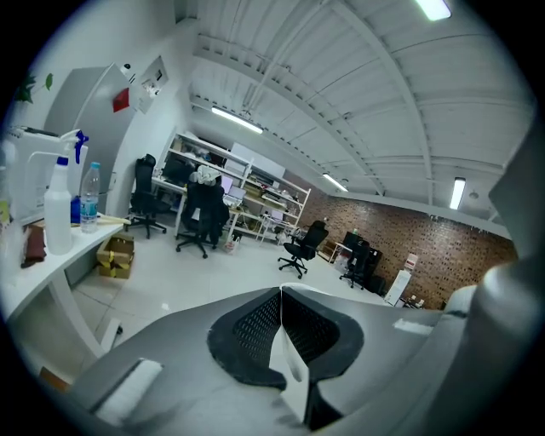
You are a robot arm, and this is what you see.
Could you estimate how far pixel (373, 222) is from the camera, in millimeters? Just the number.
3390
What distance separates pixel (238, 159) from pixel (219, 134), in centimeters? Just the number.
135.1
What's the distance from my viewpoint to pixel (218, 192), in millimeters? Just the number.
1531
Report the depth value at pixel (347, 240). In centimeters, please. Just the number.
358.4
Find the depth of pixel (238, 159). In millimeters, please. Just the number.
2875
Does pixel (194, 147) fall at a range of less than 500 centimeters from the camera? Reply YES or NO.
YES
